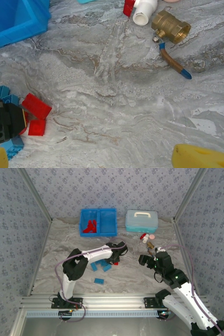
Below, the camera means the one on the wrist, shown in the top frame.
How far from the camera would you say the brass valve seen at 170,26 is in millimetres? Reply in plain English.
The distance from the camera to the brass valve seen at 170,26 is 283 mm.
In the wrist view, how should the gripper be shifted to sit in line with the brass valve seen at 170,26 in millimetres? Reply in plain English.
The alignment correction needed for the brass valve seen at 170,26 in the gripper frame is 140 mm to the right and 47 mm up.
